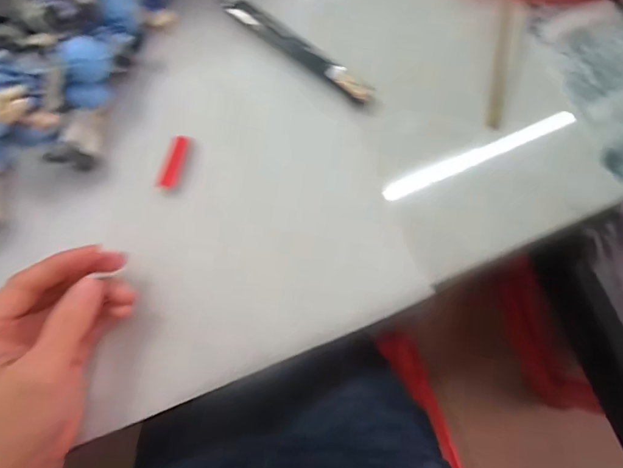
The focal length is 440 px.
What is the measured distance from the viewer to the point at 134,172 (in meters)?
0.316

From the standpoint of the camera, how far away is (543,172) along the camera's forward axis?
0.278 metres

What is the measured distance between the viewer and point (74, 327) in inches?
10.41

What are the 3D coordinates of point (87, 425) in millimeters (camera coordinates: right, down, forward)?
(-132, 114, 291)

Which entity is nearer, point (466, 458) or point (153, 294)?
point (153, 294)

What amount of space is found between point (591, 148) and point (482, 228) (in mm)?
96

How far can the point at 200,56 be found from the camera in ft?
1.075

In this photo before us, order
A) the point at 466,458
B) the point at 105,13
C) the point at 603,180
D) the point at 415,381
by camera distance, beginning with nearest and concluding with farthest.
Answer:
the point at 603,180, the point at 105,13, the point at 415,381, the point at 466,458

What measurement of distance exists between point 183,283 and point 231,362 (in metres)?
0.062

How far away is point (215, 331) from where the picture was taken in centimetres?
29.8

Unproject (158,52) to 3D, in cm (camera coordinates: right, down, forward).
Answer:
(-11.0, -13.4, 33.0)

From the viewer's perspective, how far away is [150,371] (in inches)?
11.63

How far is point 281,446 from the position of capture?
1.437ft

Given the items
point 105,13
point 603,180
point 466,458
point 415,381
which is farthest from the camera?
point 466,458

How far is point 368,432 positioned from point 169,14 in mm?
407

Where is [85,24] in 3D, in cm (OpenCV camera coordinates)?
(-15.0, -14.2, 30.8)

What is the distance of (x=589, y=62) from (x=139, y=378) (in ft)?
1.217

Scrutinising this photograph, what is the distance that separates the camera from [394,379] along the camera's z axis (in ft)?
1.727

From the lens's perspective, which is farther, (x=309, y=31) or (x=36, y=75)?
(x=309, y=31)

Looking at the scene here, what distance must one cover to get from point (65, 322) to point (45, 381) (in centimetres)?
3.0

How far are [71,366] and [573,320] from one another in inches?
17.84

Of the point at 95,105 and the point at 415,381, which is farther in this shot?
the point at 415,381

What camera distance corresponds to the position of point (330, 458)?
421 millimetres
